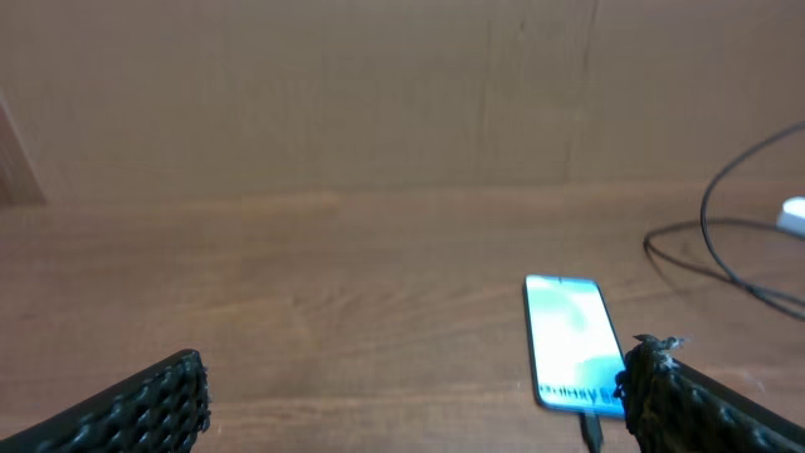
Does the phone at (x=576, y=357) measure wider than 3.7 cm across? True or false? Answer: True
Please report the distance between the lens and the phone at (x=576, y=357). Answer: 343 mm or so.
